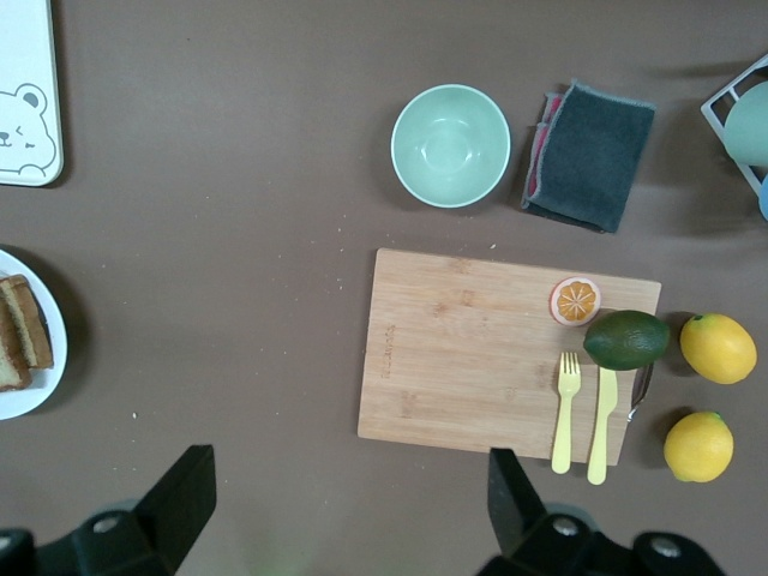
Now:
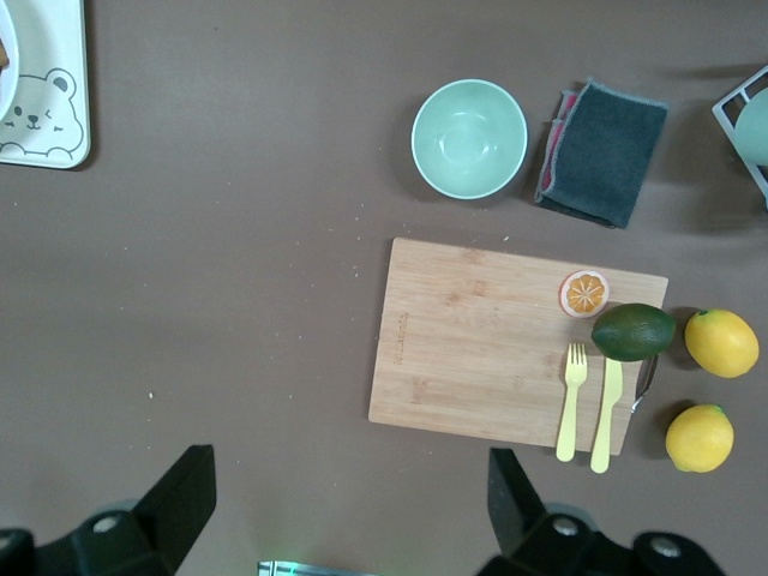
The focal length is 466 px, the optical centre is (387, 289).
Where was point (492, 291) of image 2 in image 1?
[480, 300]
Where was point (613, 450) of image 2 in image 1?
[610, 461]
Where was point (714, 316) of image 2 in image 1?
[710, 321]
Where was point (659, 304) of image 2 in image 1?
[652, 310]
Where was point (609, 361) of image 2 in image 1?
[602, 370]
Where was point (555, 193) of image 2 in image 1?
[541, 199]
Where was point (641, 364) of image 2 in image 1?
[636, 372]
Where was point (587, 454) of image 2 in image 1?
[583, 465]
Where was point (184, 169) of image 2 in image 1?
[160, 184]
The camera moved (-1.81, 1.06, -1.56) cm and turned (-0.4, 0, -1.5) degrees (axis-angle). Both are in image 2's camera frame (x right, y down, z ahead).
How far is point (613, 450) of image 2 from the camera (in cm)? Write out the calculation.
Match in image 1: (610, 461)
Lens distortion: small
With the camera's turn undone = (610, 461) rotated by (0.4, 0, 1.5) degrees = (605, 463)
Disparity in y = 463 - 450 = 13 px
Pixels from centre = 463 - 289 = 174 px
Depth = (focal length * move down - pixels from centre * move ahead) / disparity = (466 * 1.06 - 174 * (-1.56)) / 13 = (493.96 - (-271.44)) / 13 = 765.4 / 13 = 58.9 cm
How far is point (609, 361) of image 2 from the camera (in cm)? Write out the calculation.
Match in image 1: (602, 370)
Lens distortion: small
With the camera's turn undone = (602, 370) rotated by (0.4, 0, 1.5) degrees = (600, 372)
Disparity in y = 372 - 361 = 11 px
Pixels from centre = 372 - 289 = 83 px
Depth = (focal length * move down - pixels from centre * move ahead) / disparity = (466 * 1.06 - 83 * (-1.56)) / 11 = (493.96 - (-129.48)) / 11 = 623.44 / 11 = 56.7 cm
